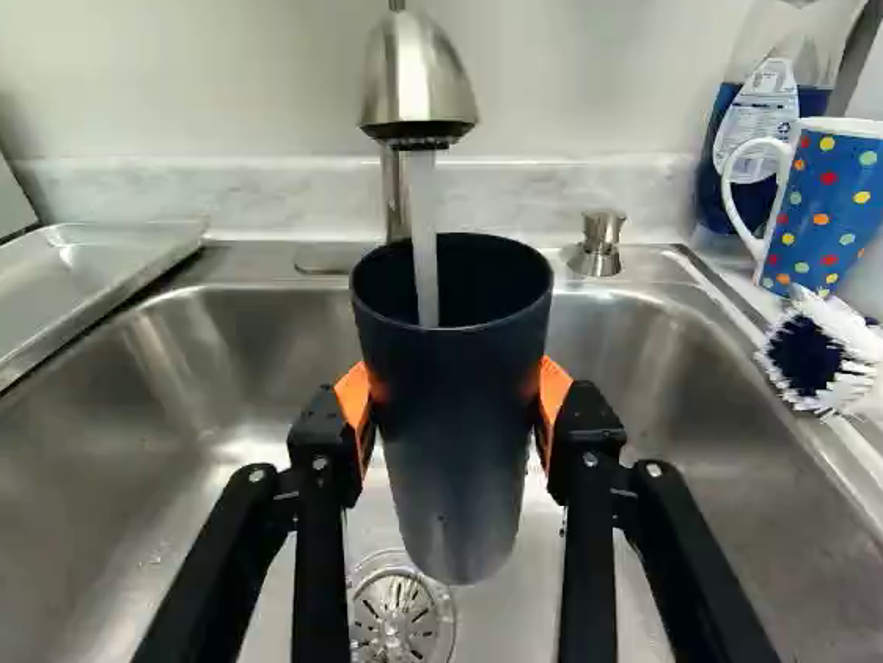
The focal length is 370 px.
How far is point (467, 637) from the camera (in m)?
0.313
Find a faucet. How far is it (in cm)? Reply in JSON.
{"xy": [417, 88], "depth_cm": 14.3}
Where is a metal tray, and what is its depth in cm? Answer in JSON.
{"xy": [30, 294], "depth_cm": 38.3}
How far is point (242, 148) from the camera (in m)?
0.456
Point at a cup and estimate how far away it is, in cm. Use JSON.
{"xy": [456, 384], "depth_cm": 11.5}
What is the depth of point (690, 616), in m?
0.088
